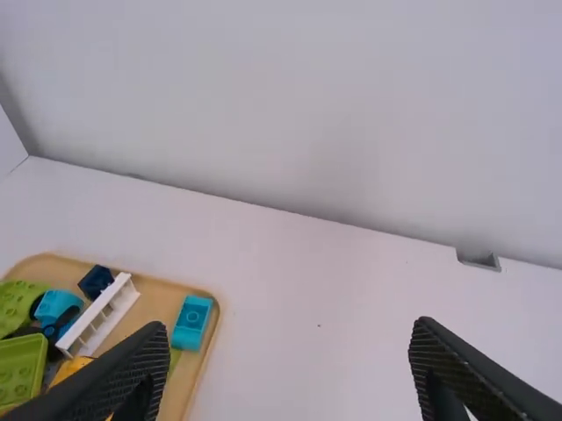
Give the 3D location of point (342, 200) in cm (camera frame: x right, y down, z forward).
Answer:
(8.5, -2.2, 55.0)

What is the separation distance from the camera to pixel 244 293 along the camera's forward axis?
44.6 cm

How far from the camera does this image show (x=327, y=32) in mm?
391

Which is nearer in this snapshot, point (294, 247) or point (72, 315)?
point (72, 315)

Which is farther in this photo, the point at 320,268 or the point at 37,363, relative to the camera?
the point at 320,268

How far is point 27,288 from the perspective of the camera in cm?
38.5

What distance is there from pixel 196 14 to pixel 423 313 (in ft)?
1.553

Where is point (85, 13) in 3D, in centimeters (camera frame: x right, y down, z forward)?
(-25.8, -25.5, 43.1)

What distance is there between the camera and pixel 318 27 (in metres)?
0.390

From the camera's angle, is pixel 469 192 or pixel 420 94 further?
pixel 469 192

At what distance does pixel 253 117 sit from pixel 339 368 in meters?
0.344

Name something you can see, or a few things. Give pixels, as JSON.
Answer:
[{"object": "yellow block", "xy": [73, 367]}]

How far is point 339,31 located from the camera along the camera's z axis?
38.8cm

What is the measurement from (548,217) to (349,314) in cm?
33.2

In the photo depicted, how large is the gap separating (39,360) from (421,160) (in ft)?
1.641

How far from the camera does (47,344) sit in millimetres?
344

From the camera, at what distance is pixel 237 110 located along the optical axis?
1.571ft

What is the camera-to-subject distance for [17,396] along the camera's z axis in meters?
0.318
